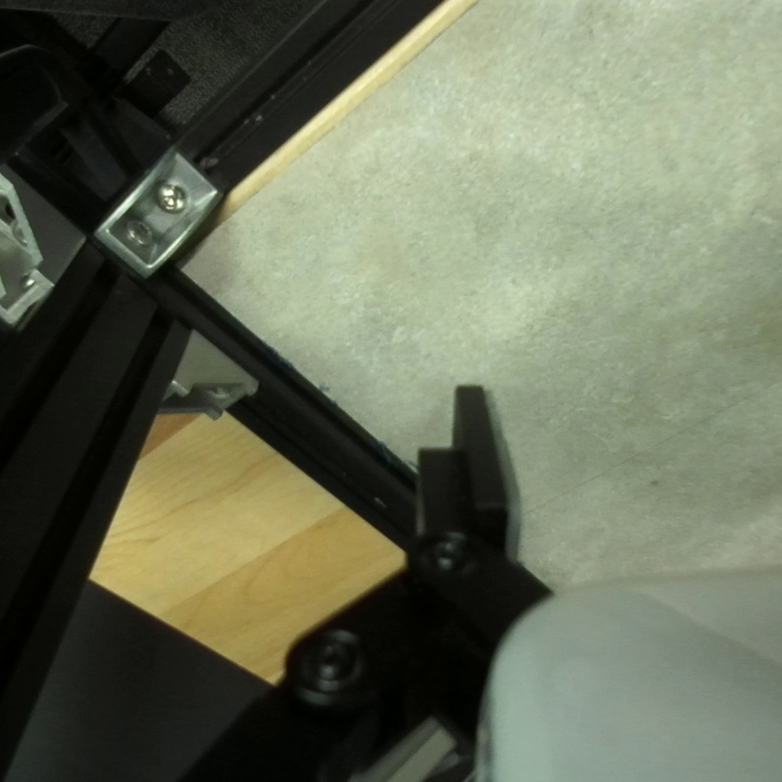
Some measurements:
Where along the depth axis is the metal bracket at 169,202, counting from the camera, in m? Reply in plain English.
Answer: In this image, the depth of the metal bracket at 169,202 is roughly 0.230m.
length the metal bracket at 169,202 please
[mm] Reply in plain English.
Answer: The longest visible dimension of the metal bracket at 169,202 is 34mm.
